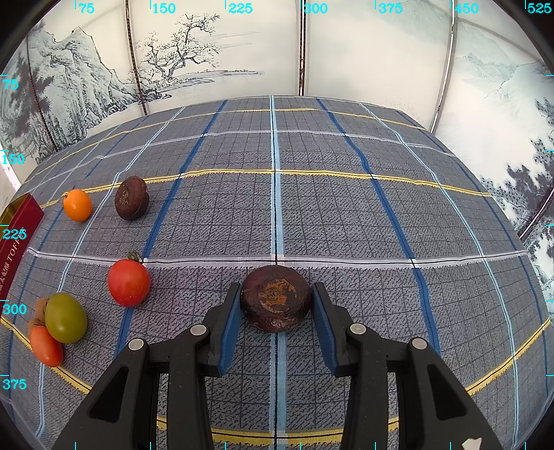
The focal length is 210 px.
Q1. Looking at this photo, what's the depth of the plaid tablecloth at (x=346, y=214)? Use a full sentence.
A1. The z-distance from the camera to the plaid tablecloth at (x=346, y=214) is 17.1 cm.

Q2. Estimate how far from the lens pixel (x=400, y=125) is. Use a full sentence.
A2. The picture puts pixel (x=400, y=125) at a depth of 33.1 cm.

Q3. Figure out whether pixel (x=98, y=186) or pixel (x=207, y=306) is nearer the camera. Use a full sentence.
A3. Comparing pixel (x=207, y=306) and pixel (x=98, y=186), the smaller distance from the camera belongs to pixel (x=207, y=306).

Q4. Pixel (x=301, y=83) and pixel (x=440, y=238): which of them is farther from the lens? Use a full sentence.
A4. Between pixel (x=301, y=83) and pixel (x=440, y=238), the object deeper in the scene is pixel (x=301, y=83).

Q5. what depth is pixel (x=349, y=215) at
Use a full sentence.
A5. The camera is separated from pixel (x=349, y=215) by 17.0 cm.

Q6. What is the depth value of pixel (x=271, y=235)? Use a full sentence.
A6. Looking through the camera, pixel (x=271, y=235) is about 15.7 cm away.

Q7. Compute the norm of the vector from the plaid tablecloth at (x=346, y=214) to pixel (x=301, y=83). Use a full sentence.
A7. The segment joining the plaid tablecloth at (x=346, y=214) and pixel (x=301, y=83) has a length of 50.3 cm.

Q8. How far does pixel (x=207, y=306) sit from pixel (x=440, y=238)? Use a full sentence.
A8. In the real scene, pixel (x=440, y=238) and pixel (x=207, y=306) are separated by 20.1 cm, point to point.

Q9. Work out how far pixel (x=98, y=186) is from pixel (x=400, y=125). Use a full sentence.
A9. In the real scene, pixel (x=98, y=186) and pixel (x=400, y=125) are separated by 53.3 cm, point to point.

